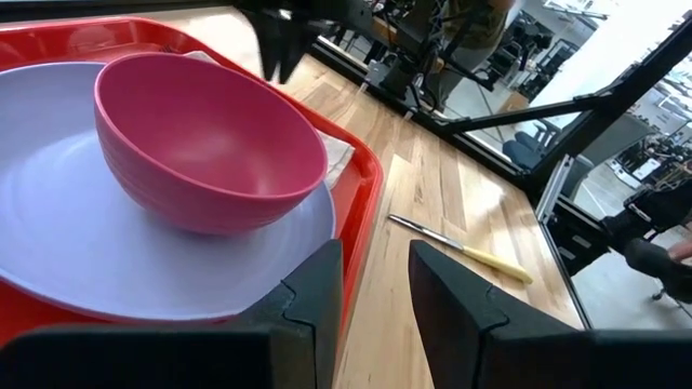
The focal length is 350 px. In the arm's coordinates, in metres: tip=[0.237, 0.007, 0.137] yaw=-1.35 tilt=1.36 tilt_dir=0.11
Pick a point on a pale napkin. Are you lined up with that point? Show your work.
Pale napkin: at (340, 150)
Spot straight below the gripper: below the picture
Error right in the picture ≈ 0.041 m
Error up in the picture ≈ 0.336 m
Picture right, in the arm's axes = (cos(yaw), sin(yaw)) = (cos(-1.35), sin(-1.35)) = (0.219, -0.976)
Picture up, in the arm's axes = (-sin(yaw), cos(yaw)) = (0.976, 0.219)
Move = error right × picture right + error up × picture up = 0.041 × (0.219, -0.976) + 0.336 × (0.976, 0.219) = (0.337, 0.034) m
Target = tip + move = (0.237, 0.007) + (0.337, 0.034) = (0.574, 0.041) m
Length of the move = √(0.337² + 0.034²) = 0.339 m
Lined up (within 0.02 m)? 0.339 ≥ 0.02, so no
